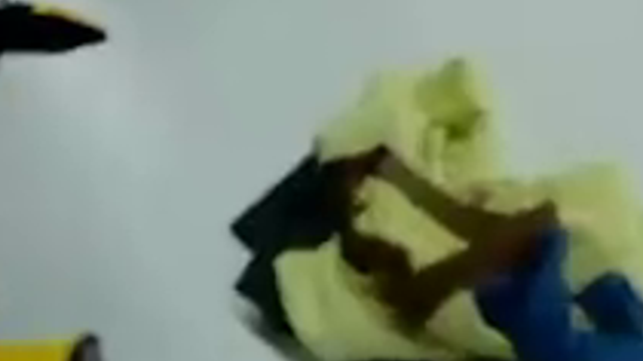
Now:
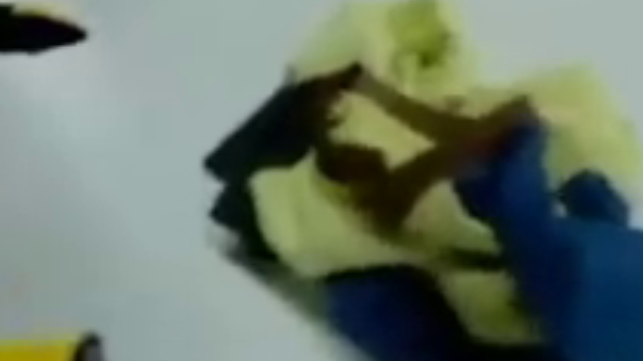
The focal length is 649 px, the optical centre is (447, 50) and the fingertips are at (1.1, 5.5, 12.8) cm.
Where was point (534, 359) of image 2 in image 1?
out of view
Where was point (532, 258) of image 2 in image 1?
out of view
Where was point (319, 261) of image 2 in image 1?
[342, 348]
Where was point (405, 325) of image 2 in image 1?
out of view
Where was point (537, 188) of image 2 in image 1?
[557, 298]
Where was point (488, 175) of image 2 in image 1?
[509, 285]
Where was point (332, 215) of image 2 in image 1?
[355, 305]
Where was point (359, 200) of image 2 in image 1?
[383, 294]
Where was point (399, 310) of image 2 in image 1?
out of view
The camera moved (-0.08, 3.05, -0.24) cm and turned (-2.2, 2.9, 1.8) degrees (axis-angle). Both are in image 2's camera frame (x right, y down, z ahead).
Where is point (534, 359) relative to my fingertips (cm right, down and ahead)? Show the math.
In image 1: out of view, so can't triangulate
Depth by eye ≈ 20.1 cm
Right of the camera ≈ 2.9 cm
Down from the camera ≈ 10.5 cm
Offset = (right, down, depth) − fingertips = (2.9, 10.5, 20.1) − (1.1, 5.5, 12.8) = (1.8, 5.0, 7.3) cm
Between the fingers? no
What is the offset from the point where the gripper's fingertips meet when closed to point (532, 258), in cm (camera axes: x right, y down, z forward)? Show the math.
In image 1: out of view, so can't triangulate
Depth by eye ≈ 19.5 cm
Right of the camera ≈ 2.7 cm
Down from the camera ≈ 6.5 cm
Offset = (right, down, depth) − fingertips = (2.7, 6.5, 19.5) − (1.1, 5.5, 12.8) = (1.6, 1.0, 6.7) cm
Between the fingers? no
